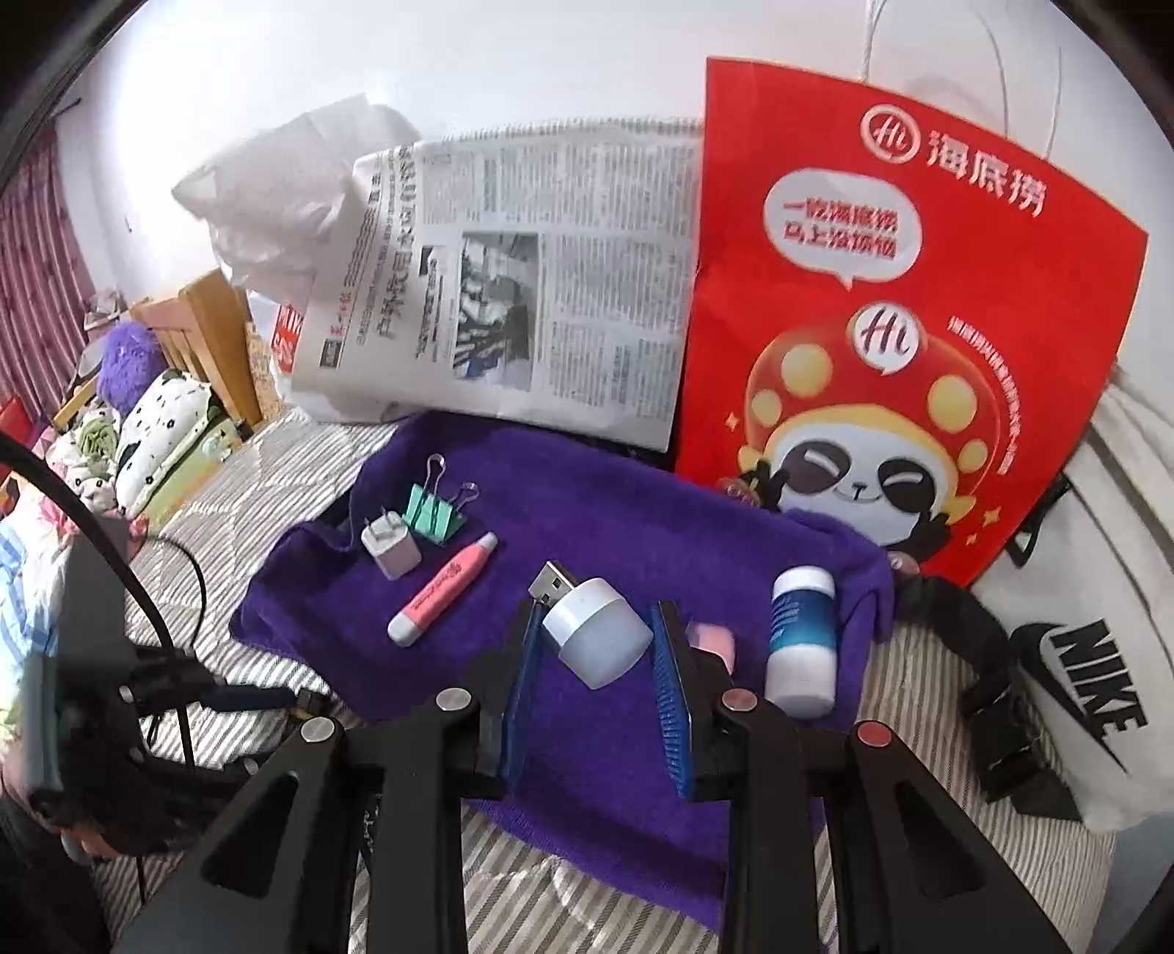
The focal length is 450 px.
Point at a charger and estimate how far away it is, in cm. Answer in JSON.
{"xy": [389, 547], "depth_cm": 24.9}
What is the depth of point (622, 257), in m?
0.218
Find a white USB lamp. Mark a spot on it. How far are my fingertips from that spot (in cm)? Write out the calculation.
Where the fingertips would meet: at (600, 622), depth: about 12.9 cm
White USB lamp: at (596, 627), depth: about 10.5 cm
Forward = object depth - fingertip depth = 10.5 - 12.9 = -2.4 cm
Right of the fingertips: about -0.1 cm
Down from the fingertips: about -0.6 cm
Distance = sqrt(forward^2 + right^2 + down^2) = sqrt((-2.4)^2 + (-0.1)^2 + (-0.6)^2) = 2.5 cm
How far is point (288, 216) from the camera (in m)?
0.216
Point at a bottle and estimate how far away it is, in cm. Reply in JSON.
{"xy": [801, 641], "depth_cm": 19.4}
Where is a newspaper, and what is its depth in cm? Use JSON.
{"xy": [513, 293], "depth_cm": 25.8}
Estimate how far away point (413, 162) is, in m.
0.225
